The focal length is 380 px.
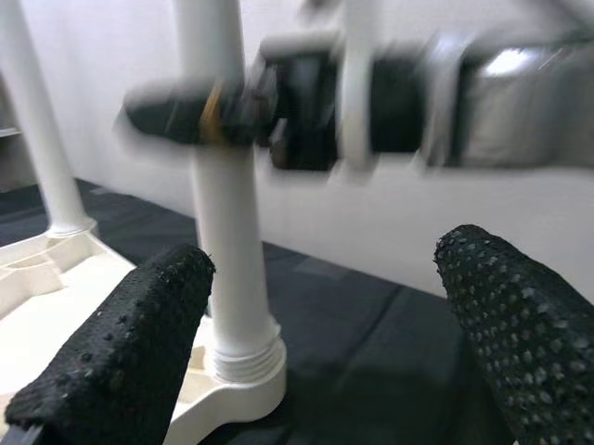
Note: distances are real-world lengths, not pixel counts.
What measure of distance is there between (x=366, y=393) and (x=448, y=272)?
0.276m

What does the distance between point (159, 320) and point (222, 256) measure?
21.2 cm

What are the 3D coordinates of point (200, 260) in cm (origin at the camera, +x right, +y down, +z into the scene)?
(-2.5, 1.0, 9.5)

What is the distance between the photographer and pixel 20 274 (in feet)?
1.451

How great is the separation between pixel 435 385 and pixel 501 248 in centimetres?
31.1

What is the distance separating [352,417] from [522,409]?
27.7 cm

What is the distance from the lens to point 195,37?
21.5 centimetres

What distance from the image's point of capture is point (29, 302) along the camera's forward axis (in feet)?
1.429

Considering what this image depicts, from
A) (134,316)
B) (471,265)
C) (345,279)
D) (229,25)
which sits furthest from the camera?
(345,279)

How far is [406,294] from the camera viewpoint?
475 millimetres

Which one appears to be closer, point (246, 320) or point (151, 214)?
point (246, 320)

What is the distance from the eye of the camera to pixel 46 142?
54.2 centimetres

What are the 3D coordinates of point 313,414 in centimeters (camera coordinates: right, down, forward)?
(1.2, 16.0, 31.4)

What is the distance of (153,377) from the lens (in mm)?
67

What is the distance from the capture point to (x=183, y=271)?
8.3 cm

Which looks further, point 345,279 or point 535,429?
point 345,279

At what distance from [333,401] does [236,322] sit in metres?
0.111

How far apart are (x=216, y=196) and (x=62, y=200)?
16.52 inches

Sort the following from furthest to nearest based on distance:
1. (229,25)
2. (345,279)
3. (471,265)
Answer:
(345,279), (229,25), (471,265)

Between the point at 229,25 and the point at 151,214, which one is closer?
the point at 229,25

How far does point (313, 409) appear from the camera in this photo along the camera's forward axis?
318 millimetres

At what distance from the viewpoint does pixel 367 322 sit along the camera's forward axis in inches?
16.72

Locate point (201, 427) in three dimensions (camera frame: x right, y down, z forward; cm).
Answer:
(-7.6, 16.0, 29.5)
